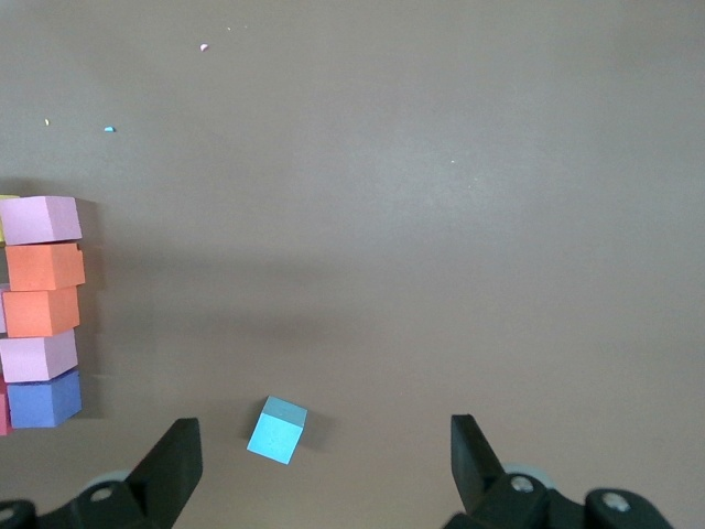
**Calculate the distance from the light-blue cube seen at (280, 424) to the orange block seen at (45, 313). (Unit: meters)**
0.343 meters.

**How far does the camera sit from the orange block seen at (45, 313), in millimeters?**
556 millimeters.

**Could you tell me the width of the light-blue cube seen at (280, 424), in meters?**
0.060 meters.

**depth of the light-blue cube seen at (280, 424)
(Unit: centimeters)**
58.1 centimeters.

